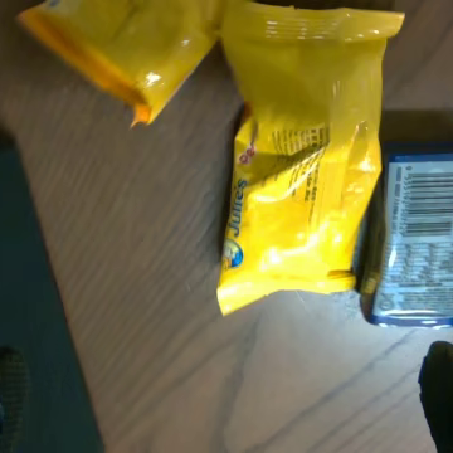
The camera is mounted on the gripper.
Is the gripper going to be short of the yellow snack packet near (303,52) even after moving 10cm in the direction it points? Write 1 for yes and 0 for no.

0

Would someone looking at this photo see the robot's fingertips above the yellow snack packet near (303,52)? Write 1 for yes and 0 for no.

0

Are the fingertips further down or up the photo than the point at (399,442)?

up

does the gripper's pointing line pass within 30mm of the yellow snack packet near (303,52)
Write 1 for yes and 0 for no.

0

